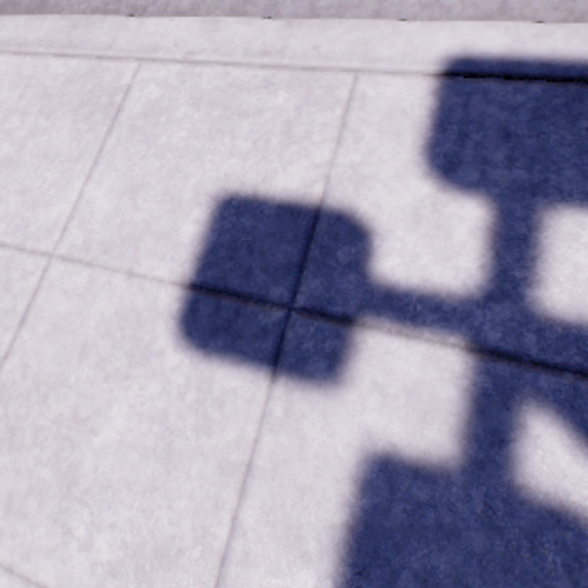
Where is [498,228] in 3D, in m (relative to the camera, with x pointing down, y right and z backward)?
(-0.29, 0.79, -2.86)

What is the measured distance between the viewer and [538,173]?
2.91m

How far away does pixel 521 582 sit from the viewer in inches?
96.6

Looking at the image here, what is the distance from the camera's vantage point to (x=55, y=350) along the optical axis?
120 inches

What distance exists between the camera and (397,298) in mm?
2840

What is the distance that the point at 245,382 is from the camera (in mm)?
2837

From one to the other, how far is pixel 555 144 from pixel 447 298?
2.66ft

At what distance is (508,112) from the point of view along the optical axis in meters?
3.03

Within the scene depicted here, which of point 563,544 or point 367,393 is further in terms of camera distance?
point 367,393

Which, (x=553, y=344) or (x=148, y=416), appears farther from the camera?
(x=148, y=416)

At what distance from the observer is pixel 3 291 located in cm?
323

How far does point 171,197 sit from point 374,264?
1.02 meters

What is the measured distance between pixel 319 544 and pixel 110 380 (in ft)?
3.40

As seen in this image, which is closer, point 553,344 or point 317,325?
point 553,344

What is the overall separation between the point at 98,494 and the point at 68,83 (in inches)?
88.6

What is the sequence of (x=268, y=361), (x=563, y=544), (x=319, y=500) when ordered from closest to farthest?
1. (x=563, y=544)
2. (x=319, y=500)
3. (x=268, y=361)

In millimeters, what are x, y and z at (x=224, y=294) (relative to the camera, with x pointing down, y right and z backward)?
(-18, -314, -2992)

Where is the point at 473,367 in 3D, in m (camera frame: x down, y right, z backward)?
(0.23, 0.62, -2.70)

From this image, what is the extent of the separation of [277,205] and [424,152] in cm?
69

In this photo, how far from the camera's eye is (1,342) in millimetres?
3131

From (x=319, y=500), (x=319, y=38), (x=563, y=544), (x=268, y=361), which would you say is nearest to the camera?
(x=563, y=544)

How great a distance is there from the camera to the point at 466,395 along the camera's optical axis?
267 centimetres

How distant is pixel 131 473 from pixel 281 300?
0.90 meters
